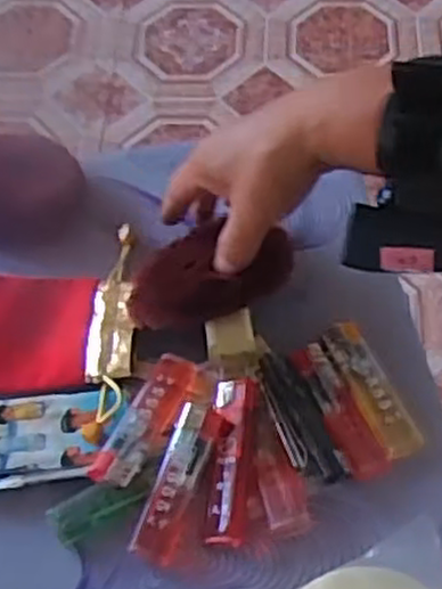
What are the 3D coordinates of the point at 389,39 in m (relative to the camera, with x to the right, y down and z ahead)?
(0.340, -0.508, 1.715)

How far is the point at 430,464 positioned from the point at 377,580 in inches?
4.01

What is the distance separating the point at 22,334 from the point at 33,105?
1286mm

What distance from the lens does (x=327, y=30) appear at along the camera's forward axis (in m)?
1.732

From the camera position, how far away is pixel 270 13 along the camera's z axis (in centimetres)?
180.4

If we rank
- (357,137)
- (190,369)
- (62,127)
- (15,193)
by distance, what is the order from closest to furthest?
1. (357,137)
2. (190,369)
3. (15,193)
4. (62,127)

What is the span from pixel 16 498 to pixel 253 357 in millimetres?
147

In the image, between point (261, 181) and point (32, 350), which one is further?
point (32, 350)

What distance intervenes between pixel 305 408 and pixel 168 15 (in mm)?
1518

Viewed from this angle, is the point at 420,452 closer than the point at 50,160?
Yes

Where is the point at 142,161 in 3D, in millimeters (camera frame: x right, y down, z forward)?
(-51, -86, 562)

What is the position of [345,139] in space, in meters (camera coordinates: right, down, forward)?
(0.056, -0.068, 0.376)

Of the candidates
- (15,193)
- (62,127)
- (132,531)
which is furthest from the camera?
(62,127)

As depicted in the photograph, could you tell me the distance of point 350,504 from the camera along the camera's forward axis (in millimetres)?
418

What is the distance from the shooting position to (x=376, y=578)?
345 mm

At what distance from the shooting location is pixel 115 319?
0.480m

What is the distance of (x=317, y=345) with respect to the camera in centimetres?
46.3

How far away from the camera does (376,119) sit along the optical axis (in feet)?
1.193

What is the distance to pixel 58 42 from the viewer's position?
1779 millimetres

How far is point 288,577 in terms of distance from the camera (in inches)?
15.90

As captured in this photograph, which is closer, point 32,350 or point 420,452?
point 420,452

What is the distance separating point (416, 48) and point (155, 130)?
0.578 metres

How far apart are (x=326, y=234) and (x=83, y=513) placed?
0.743 ft
